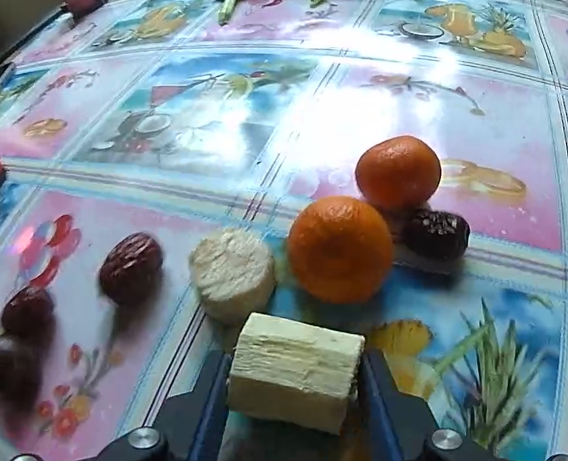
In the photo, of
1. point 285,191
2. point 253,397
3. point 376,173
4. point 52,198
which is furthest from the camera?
point 52,198

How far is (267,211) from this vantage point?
177mm

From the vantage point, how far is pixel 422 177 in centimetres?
14.7

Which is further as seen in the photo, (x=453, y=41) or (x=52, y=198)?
(x=453, y=41)

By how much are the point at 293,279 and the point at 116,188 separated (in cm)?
11.2

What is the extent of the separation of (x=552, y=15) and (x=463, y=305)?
12.47 inches

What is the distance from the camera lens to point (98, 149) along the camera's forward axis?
23.1 cm

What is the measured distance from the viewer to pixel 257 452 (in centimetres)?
11.7

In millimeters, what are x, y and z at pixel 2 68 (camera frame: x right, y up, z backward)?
(-339, 204, -382)

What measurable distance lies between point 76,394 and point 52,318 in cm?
4.1

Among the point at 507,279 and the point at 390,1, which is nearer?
the point at 507,279

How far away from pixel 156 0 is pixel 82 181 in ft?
1.029

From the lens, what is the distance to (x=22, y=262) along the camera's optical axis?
18.5 cm

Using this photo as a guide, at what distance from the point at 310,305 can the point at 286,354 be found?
4.2cm

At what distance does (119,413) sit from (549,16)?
0.418 meters

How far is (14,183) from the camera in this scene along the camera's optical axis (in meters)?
0.233

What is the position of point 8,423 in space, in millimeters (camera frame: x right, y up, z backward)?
(-118, -79, -131)

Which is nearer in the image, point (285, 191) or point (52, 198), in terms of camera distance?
point (285, 191)

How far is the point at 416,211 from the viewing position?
0.489ft

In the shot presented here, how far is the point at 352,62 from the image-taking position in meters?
0.244

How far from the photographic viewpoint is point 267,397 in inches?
4.14

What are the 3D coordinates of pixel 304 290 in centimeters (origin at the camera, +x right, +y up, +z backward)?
(0.8, -2.2, -15.1)

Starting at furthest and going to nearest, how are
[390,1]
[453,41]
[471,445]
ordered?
1. [390,1]
2. [453,41]
3. [471,445]
